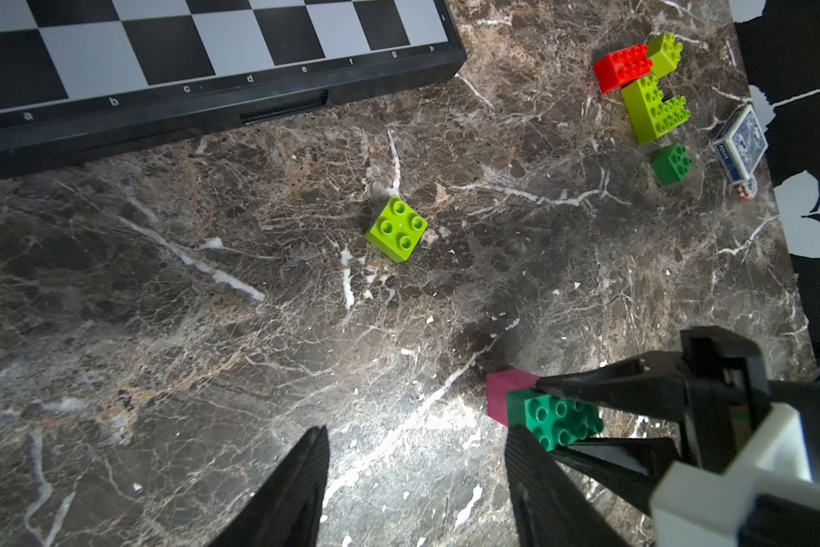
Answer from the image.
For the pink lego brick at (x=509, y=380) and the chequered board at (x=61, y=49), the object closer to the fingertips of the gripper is the pink lego brick.
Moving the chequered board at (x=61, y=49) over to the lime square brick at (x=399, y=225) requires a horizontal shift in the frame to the right.
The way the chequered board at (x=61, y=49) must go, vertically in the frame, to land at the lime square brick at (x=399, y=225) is down.
